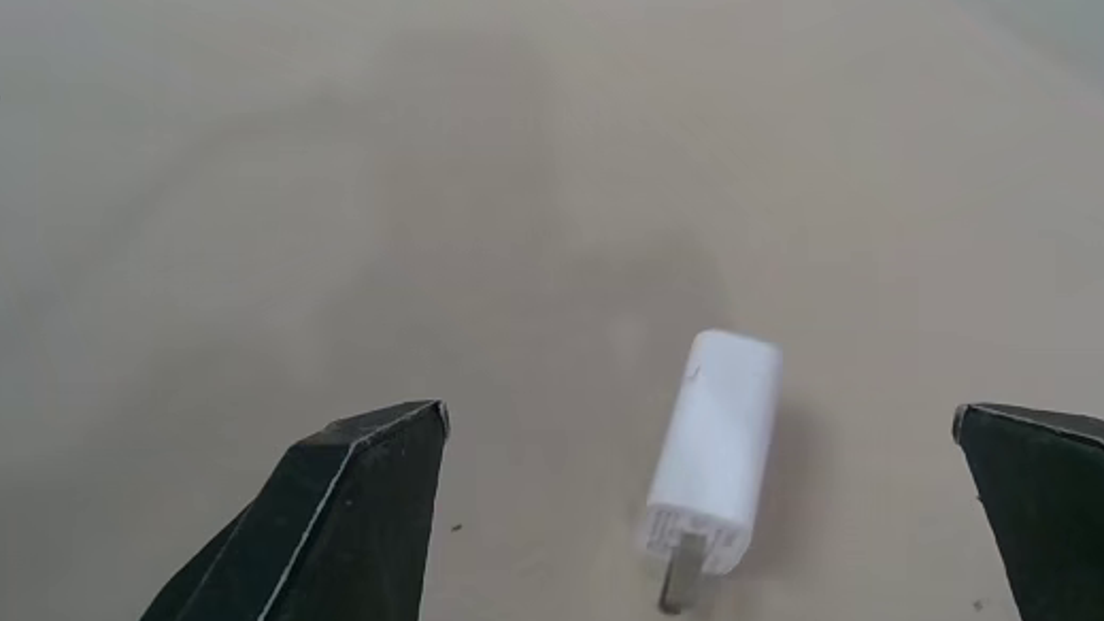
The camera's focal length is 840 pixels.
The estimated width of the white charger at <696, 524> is 2.2 centimeters.
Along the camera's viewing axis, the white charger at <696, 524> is 17.3 centimeters out.
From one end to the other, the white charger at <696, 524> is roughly 6.4 centimeters.
